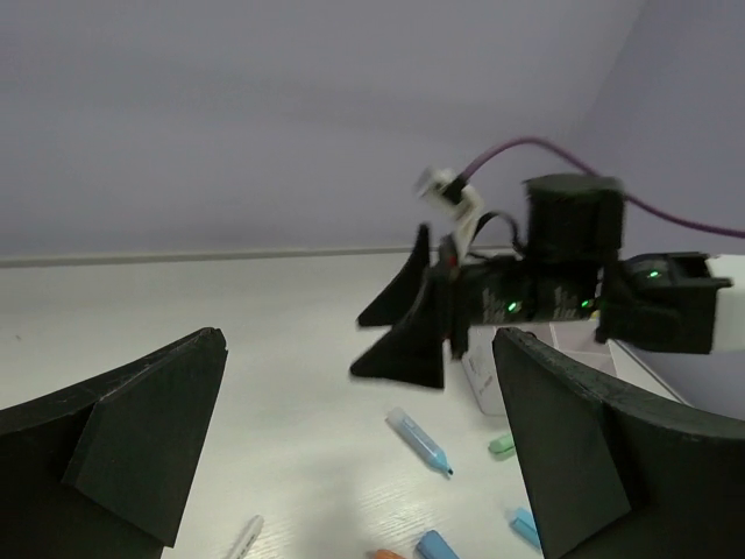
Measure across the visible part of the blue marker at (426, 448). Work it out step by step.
Physical size: about 10.2 cm
Edges: (390, 411), (451, 474)
Apparent size = sqrt((451 - 390)^2 + (474 - 411)^2) = 88 px
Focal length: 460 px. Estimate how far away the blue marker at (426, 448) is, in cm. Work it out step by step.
Depth = focal length * physical size / apparent size = 460 * 10.2 / 88 = 53.3 cm
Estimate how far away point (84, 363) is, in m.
0.513
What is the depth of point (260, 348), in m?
0.602
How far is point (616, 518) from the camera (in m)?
0.076
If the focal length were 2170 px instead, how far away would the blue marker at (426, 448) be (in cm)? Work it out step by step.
Depth = focal length * physical size / apparent size = 2170 * 10.2 / 88 = 251.5 cm
